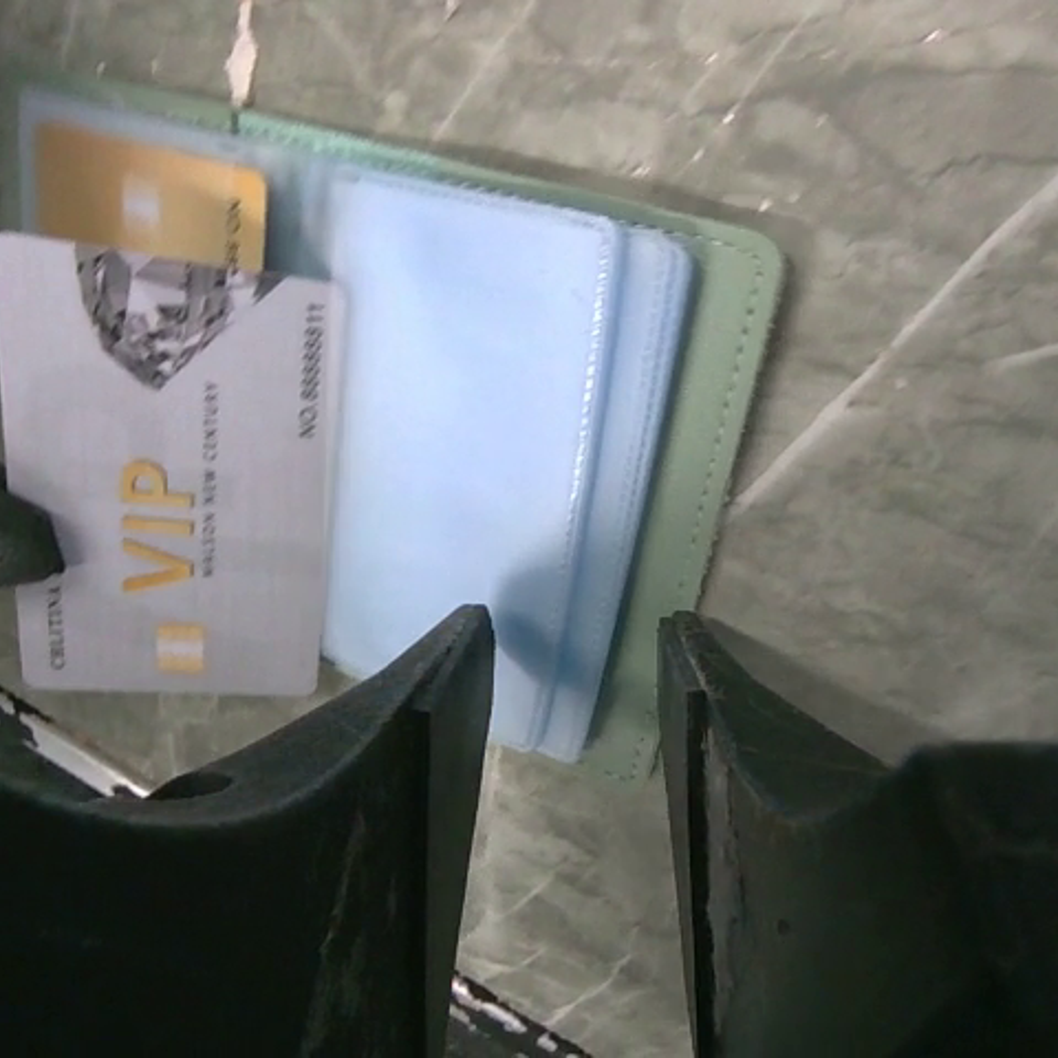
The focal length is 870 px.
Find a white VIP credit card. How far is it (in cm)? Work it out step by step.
Position in the image: (166, 386)
Edges: (6, 461), (328, 469)
Apparent span = sqrt((328 - 6)^2 + (469 - 461)^2) = 322 px
True span ≈ 5.4 cm
Distance = focal length * true span / apparent span = 870 * 5.4 / 322 = 14.6 cm
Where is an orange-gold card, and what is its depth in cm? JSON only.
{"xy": [109, 192], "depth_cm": 15.9}
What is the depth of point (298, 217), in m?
0.15
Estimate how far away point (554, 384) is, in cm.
13.9
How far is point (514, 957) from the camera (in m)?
0.19
